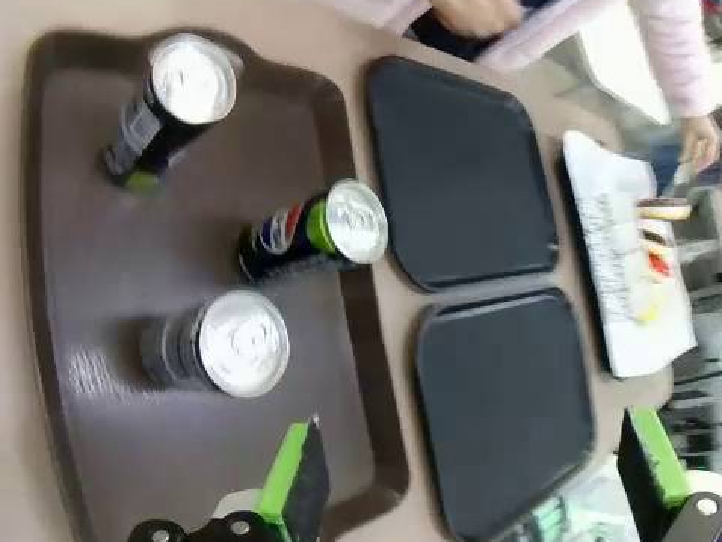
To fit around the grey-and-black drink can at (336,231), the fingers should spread 4.5 centimetres.
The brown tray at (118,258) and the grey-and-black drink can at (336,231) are 15.5 centimetres apart.
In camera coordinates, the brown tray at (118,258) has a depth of 33.0 centimetres.
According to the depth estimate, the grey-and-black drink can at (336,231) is 32.9 centimetres from the camera.
